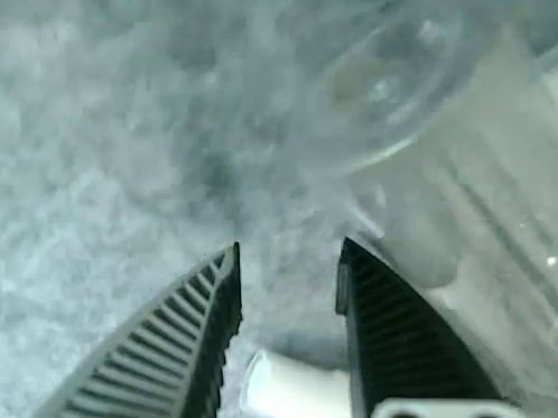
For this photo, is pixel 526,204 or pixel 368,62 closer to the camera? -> pixel 368,62
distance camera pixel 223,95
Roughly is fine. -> 111 mm
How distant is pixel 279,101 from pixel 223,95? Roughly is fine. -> 12 mm
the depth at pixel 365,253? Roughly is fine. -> 121 mm
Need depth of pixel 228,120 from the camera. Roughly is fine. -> 113 mm
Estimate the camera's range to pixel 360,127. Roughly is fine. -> 116 mm
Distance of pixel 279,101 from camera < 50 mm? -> no
